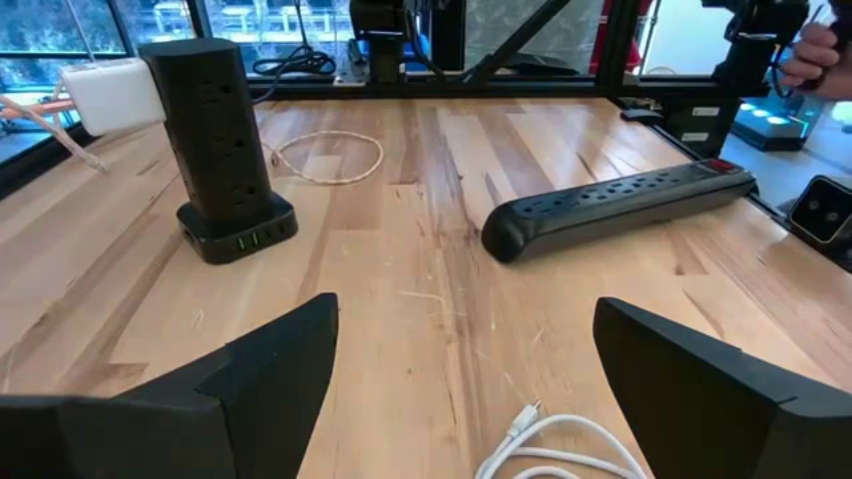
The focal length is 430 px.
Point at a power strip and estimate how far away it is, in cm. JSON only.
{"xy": [542, 224], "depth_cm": 33.9}
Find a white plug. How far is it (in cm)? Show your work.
Location: (111, 85)
Endpoints: (105, 62), (120, 129)
Apparent span = √((120 - 105)² + (129 - 62)²) = 69 px
Physical span ≈ 4.2 cm
Distance from the camera = focal length × physical span / apparent span = 430 × 4.2 / 69 = 26.2 cm
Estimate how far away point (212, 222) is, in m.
0.349
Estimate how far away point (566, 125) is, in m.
0.605
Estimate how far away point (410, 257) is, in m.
0.356
